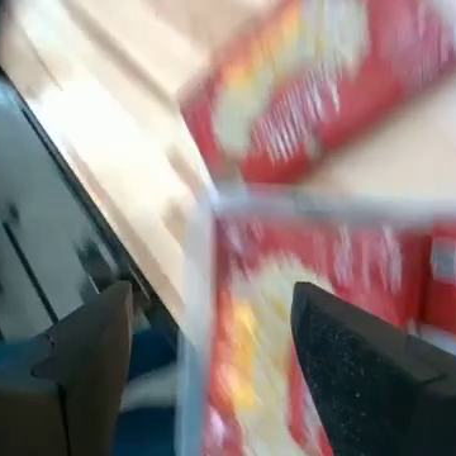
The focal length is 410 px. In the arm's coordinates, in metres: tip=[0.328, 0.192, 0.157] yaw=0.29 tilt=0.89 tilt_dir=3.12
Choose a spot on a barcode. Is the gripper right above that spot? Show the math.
Barcode: at (446, 257)
Spot straight below the gripper: (382, 254)
Error right in the picture ≈ 0.020 m
Error up in the picture ≈ -0.001 m
Picture right, in the arm's axes = (cos(yaw), sin(yaw)) = (cos(0.29), sin(0.29)) = (0.958, 0.286)
Picture up, in the arm's axes = (-sin(yaw), cos(yaw)) = (-0.286, 0.958)
Move = error right * picture right + error up * picture up = 0.020 * (0.958, 0.286) + (-0.001) * (-0.286, 0.958) = (0.019, 0.005) m
New position = tip + move = (0.328, 0.192) + (0.019, 0.005) = (0.347, 0.197) m
Length of the move = sqrt(0.019^2 + 0.005^2) = 0.01965 m
Lined up (within 0.02 m)? 0.01965 < 0.02, so yes
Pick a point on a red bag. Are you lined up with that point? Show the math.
Red bag: at (335, 61)
Spot straight below the gripper: (382, 254)
Error right in the picture ≈ -0.047 m
Error up in the picture ≈ 0.098 m
Picture right, in the arm's axes = (cos(yaw), sin(yaw)) = (cos(0.29), sin(0.29)) = (0.958, 0.286)
Picture up, in the arm's axes = (-sin(yaw), cos(yaw)) = (-0.286, 0.958)
Move = error right * picture right + error up * picture up = -0.047 * (0.958, 0.286) + 0.098 * (-0.286, 0.958) = (-0.073, 0.080) m
New position = tip + move = (0.328, 0.192) + (-0.073, 0.080) = (0.255, 0.272) m
Length of the move = sqrt((-0.073)^2 + 0.080^2) = 0.108 m
Lined up (within 0.02 m)? 0.108 >= 0.02, so no
